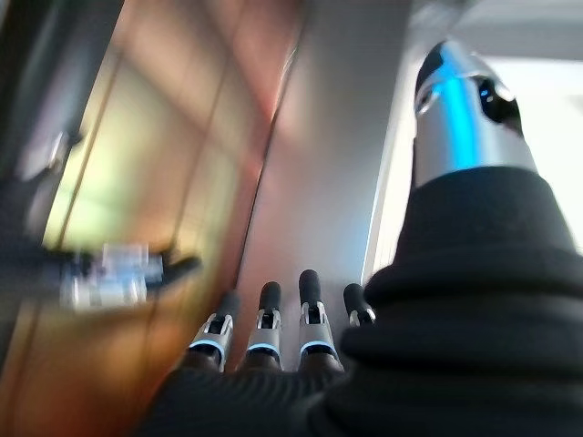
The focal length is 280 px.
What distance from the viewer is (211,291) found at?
1498 millimetres

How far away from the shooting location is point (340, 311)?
1275 mm
